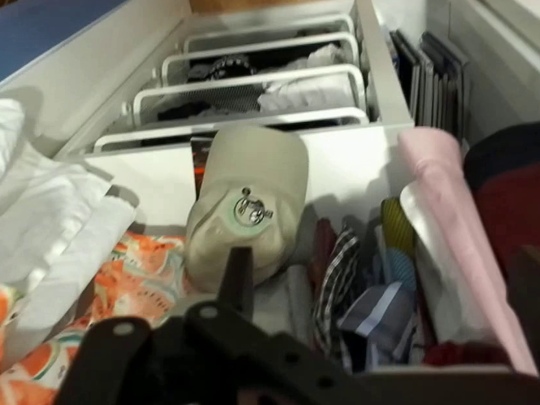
[INFO] depth at the spot at (x=173, y=102) (centimetres): 91.9
[INFO] farther object (the spot at (x=184, y=322) | the spot at (x=257, y=361)): spot at (x=184, y=322)
[INFO] the spot at (x=85, y=232) distance to camera (centimetres): 58.8
[INFO] the spot at (x=536, y=189) distance from lens (centimetres): 42.8
